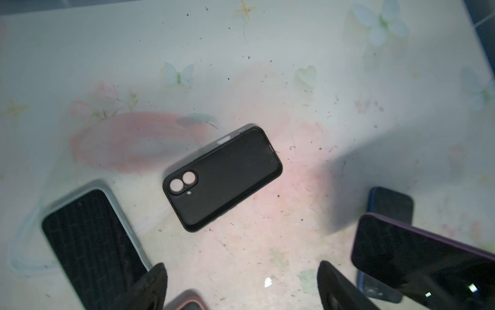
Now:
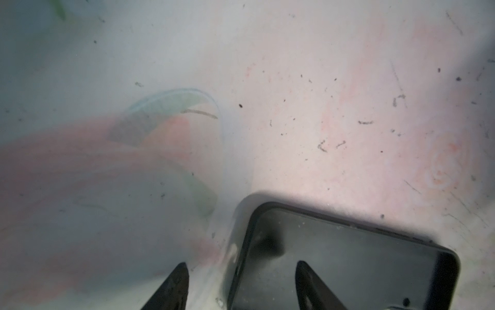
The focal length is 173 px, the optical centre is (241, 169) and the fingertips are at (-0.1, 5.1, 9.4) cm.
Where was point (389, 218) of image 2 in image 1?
[282, 198]
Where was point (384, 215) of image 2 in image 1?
[279, 195]
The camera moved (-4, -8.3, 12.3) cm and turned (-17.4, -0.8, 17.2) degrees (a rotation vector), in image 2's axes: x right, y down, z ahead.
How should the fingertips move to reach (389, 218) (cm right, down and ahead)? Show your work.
In image 1: (282, 198)
Lens distortion: small
With the camera's turn undone = (282, 198) rotated by (17.4, 0.8, -17.2) degrees = (284, 132)
Parallax in x = 284 − 389 = -105 px
Pixels from centre = 284 − 241 = 43 px
Depth = (focal length × move right − pixels from centre × move ahead) ÷ parallax = (173 × (-4) − 43 × 12.3) ÷ (-105) = (-692 − 528.9) ÷ (-105) = -1220.9 ÷ (-105) = 11.6 cm
Right of the camera ≈ 10.0 cm
Down from the camera ≈ 3.0 cm
Offset = (right, down, depth) − fingertips = (10.0, 3.0, 11.6) − (-0.1, 5.1, 9.4) = (10.1, -2.1, 2.2) cm
Between the fingers? no
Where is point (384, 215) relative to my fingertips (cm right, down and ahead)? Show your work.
In image 1: (279, 195)
Lens distortion: small
With the camera's turn undone = (279, 195) rotated by (17.4, 0.8, -17.2) degrees = (280, 130)
Parallax in x = 280 − 384 = -104 px
Pixels from centre = 280 − 241 = 39 px
Depth = (focal length × move right − pixels from centre × move ahead) ÷ parallax = (173 × (-4) − 39 × 12.3) ÷ (-104) = (-692 − 479.7) ÷ (-104) = -1171.7 ÷ (-104) = 11.3 cm
Right of the camera ≈ 9.4 cm
Down from the camera ≈ 2.7 cm
Offset = (right, down, depth) − fingertips = (9.4, 2.7, 11.3) − (-0.1, 5.1, 9.4) = (9.5, -2.4, 1.9) cm
Between the fingers? no
